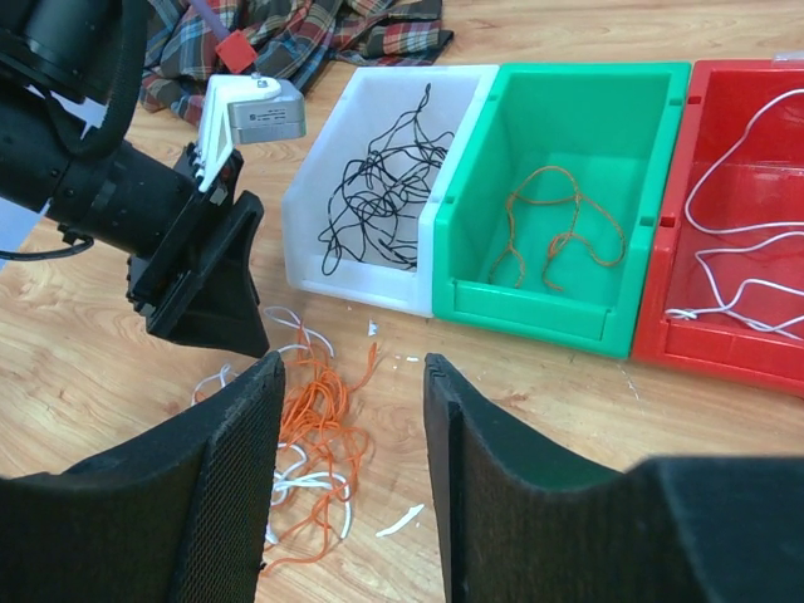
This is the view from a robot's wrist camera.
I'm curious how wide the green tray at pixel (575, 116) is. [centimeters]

11.9 cm.

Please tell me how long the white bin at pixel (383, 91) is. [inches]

7.3 in.

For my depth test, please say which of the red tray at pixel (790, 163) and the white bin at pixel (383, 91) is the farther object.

The white bin.

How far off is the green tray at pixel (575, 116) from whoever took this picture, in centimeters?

38.2 cm.

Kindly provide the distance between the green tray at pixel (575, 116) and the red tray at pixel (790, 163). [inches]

5.4 in.

